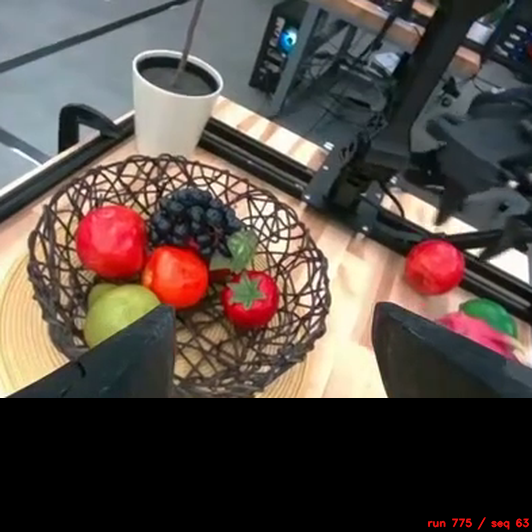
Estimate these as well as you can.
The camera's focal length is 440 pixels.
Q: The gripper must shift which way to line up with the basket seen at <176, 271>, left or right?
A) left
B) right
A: A
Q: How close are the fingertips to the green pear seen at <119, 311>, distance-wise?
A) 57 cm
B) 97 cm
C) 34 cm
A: C
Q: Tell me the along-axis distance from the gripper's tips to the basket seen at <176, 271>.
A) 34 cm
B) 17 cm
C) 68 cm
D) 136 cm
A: A
